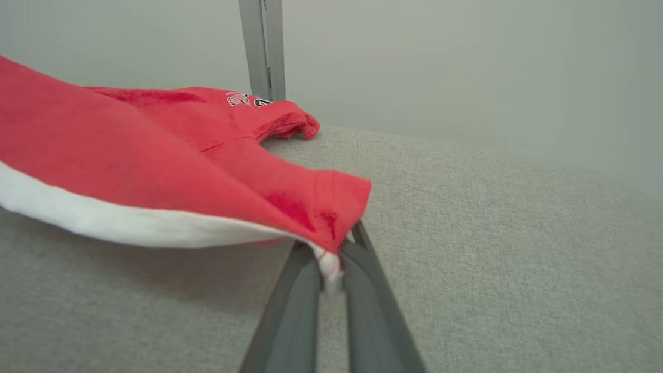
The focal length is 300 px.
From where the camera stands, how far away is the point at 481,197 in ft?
0.85

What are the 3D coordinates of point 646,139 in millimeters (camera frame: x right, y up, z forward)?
(615, 92, 564)

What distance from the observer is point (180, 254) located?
0.19 meters

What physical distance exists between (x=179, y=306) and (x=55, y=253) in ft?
0.32

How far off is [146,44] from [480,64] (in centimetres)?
66.2

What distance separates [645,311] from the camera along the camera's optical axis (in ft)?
0.64

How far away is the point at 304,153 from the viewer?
0.939 ft

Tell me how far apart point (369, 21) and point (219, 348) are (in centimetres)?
52.7

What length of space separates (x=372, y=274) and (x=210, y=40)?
0.63 m

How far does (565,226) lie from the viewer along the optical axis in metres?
0.25

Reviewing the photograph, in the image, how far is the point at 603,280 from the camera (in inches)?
8.28

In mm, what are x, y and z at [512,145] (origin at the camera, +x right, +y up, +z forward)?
(377, 85, 618)

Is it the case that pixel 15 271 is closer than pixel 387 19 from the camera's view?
Yes

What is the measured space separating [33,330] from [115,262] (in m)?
0.05

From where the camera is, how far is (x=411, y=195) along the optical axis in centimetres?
25.2

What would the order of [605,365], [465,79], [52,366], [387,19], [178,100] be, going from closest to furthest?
1. [52,366]
2. [605,365]
3. [178,100]
4. [387,19]
5. [465,79]

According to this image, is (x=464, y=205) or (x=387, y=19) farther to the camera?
(x=387, y=19)

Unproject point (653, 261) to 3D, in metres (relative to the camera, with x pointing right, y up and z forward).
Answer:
(0.256, -0.060, 0.230)

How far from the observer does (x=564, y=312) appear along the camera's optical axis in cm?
18.8

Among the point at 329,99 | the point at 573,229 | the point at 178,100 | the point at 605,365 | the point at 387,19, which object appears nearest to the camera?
the point at 605,365

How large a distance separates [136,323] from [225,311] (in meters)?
0.05

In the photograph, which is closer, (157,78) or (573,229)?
(573,229)

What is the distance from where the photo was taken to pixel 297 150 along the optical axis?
11.39 inches
